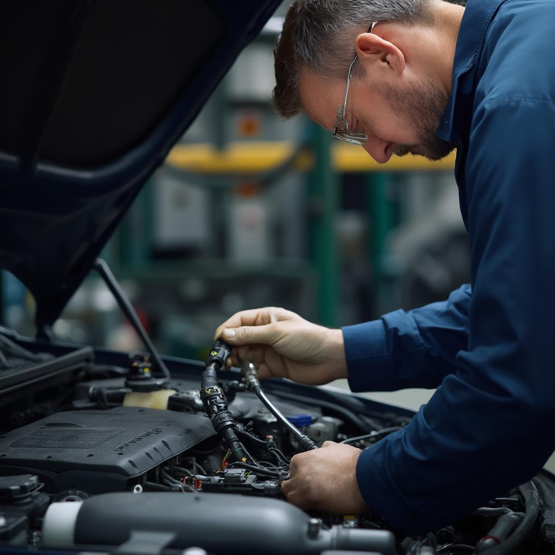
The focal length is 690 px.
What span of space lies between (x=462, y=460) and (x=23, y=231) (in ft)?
3.56

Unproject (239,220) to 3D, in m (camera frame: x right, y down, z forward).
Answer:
(-0.30, -0.45, 5.47)

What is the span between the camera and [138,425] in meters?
1.25

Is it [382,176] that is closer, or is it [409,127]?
[409,127]

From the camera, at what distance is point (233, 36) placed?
4.87 feet

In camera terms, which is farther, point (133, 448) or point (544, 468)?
point (544, 468)

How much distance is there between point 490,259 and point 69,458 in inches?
27.4

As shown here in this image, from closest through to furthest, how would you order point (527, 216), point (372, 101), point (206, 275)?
point (527, 216) < point (372, 101) < point (206, 275)

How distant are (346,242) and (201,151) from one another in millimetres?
1544

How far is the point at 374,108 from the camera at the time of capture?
125 cm

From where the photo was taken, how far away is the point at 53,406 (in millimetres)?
1544

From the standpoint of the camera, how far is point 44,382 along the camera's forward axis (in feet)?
4.84

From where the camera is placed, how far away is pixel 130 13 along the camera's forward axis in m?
1.37

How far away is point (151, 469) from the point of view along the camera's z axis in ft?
3.65

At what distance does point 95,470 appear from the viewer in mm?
1043

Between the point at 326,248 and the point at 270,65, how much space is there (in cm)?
174

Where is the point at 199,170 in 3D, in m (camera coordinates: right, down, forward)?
(-0.61, -0.84, 5.40)

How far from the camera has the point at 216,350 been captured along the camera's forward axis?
1.46 metres

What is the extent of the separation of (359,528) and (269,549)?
214 millimetres

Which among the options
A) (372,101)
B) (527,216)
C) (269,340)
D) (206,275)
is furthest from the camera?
(206,275)

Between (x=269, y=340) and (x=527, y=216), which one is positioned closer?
(x=527, y=216)

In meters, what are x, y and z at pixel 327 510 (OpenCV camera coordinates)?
(0.08, 0.35, 1.04)

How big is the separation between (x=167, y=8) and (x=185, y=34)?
3.1 inches
